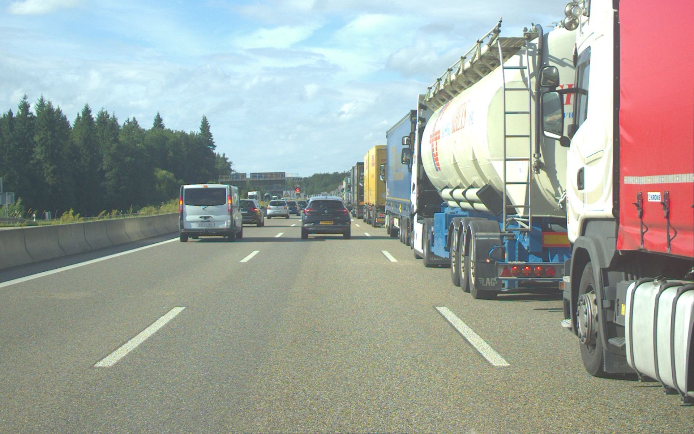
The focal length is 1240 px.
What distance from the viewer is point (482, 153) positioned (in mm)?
18204

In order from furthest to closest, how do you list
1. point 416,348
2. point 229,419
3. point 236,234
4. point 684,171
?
point 236,234 > point 416,348 > point 229,419 > point 684,171

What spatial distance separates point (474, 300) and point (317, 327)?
430 centimetres

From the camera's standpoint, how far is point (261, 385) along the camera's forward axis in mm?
10101

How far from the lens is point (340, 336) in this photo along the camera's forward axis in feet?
44.4

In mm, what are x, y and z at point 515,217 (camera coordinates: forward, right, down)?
(19037, 2621, 71)

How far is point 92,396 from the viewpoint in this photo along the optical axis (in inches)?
368

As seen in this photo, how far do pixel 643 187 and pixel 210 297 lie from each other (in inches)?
438

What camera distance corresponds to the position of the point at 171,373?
1075 cm

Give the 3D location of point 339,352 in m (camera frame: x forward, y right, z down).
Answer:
(12.17, -0.05, 1.37)

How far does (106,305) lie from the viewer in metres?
17.4

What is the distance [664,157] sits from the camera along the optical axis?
7.94 meters

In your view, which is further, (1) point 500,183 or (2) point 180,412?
(1) point 500,183

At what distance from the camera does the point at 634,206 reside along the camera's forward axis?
8.73 metres

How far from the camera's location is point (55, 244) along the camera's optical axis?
100 ft

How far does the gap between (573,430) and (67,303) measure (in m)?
10.9

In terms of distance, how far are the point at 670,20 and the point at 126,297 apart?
12399 millimetres

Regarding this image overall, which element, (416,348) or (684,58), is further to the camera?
(416,348)

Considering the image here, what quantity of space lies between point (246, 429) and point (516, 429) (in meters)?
1.79

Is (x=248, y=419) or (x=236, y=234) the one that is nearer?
(x=248, y=419)

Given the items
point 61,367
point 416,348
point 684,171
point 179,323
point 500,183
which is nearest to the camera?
point 684,171

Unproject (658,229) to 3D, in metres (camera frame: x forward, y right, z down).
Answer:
(8.13, 2.05, 0.11)

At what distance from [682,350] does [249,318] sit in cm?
861
